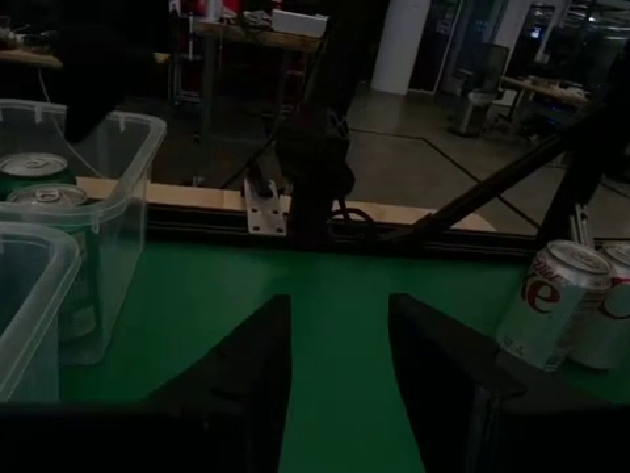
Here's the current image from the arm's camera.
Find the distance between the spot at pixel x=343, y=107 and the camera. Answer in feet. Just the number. 1.7
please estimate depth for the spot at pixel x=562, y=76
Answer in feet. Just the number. 15.9
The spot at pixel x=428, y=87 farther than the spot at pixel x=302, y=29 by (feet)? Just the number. 10.4
